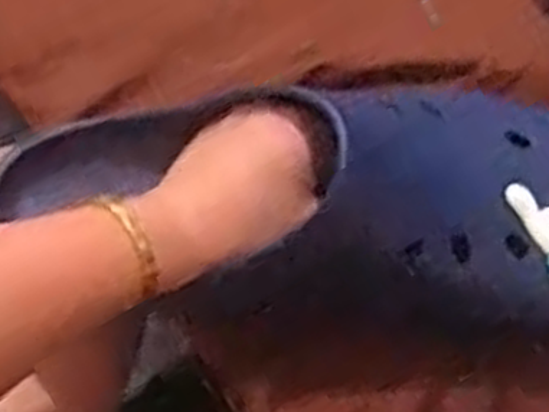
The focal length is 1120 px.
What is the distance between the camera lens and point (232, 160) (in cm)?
48.7

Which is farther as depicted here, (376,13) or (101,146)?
(376,13)

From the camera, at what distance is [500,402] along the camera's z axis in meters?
0.526

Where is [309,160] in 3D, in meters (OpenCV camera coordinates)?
(0.015, -0.019, 0.477)

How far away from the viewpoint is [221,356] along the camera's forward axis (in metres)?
0.536

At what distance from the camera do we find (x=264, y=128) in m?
0.489

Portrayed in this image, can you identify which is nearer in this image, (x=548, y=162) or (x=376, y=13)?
(x=548, y=162)

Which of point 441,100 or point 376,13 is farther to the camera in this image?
point 376,13

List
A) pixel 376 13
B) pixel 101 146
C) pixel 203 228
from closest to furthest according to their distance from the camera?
1. pixel 203 228
2. pixel 101 146
3. pixel 376 13

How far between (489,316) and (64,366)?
23.1cm

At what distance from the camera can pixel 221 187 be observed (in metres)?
0.483

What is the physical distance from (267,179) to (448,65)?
15.5cm

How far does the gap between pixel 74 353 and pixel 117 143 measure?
139 mm

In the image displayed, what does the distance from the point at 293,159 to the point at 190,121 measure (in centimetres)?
6.4

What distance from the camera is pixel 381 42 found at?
60.0 cm

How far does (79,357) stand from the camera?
0.608 metres

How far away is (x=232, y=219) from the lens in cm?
47.9

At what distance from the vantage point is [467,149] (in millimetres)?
512

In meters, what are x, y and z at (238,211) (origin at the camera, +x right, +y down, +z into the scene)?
(-0.015, 0.002, 0.479)

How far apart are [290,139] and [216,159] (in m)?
0.033

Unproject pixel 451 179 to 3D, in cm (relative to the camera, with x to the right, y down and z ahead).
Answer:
(7.9, -1.2, 50.3)

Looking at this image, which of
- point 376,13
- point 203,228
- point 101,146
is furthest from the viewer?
point 376,13

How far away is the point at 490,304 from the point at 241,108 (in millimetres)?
140
